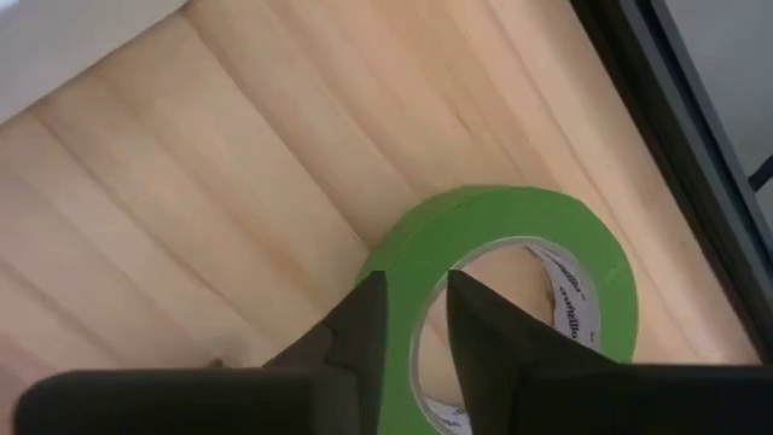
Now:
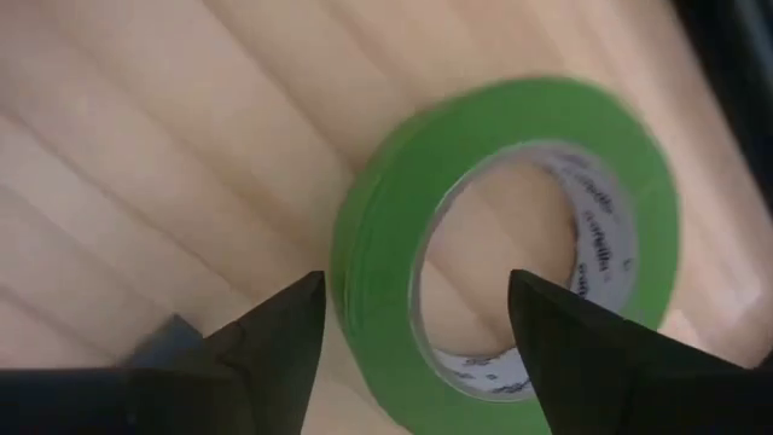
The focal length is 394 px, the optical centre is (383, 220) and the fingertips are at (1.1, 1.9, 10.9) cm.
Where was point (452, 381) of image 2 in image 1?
[439, 427]
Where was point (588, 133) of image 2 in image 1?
[561, 233]
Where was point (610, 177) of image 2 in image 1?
[578, 265]
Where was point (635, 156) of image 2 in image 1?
[600, 251]
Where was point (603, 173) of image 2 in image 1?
[573, 262]
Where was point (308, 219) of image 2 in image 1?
[327, 284]
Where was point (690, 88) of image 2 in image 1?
[655, 194]
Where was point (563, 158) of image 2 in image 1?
[543, 248]
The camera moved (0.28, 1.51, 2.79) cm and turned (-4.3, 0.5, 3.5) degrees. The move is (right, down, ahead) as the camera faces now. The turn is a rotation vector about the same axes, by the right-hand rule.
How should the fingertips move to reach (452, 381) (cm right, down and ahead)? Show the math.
In image 1: (439, 427)
Lens distortion: small
With the camera's turn undone = (439, 427) rotated by (4.3, -0.5, -3.5) degrees = (445, 387)
Shift in x = 445 - 452 = -7 px, too small to triangulate
Depth: about 11.9 cm
Right of the camera = (x - centre x) * depth / focal length = (452 - 383) * 11.9 / 394 = 2.1 cm
Down from the camera = (y - centre y) * depth / focal length = (381 - 220) * 11.9 / 394 = 4.9 cm
From the fingertips = (right, down, depth) - fingertips = (2.1, 4.9, 11.9) - (1.1, 1.9, 10.9) = (1.0, 3.0, 1.0) cm
Is that point where the fingertips would close? no
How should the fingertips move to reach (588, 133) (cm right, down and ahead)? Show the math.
In image 1: (561, 233)
Lens distortion: small
With the camera's turn undone = (561, 233) rotated by (4.3, -0.5, -3.5) degrees = (557, 193)
Shift in y = 193 - 133 = 60 px
Pixels from centre = 193 - 220 = -27 px
Depth = (focal length * move down - pixels from centre * move ahead) / shift = (394 * 1.51 - (-27) * 2.79) / 60 = (594.94 - (-75.33)) / 60 = 670.27 / 60 = 11.2 cm
Right of the camera = (x - centre x) * depth / focal length = (588 - 383) * 11.2 / 394 = 5.8 cm
Down from the camera = (y - centre y) * depth / focal length = (133 - 220) * 11.2 / 394 = -2.5 cm
From the fingertips = (right, down, depth) - fingertips = (5.8, -2.5, 11.2) - (1.1, 1.9, 10.9) = (4.7, -4.4, 0.3) cm
Is that point where the fingertips would close? no
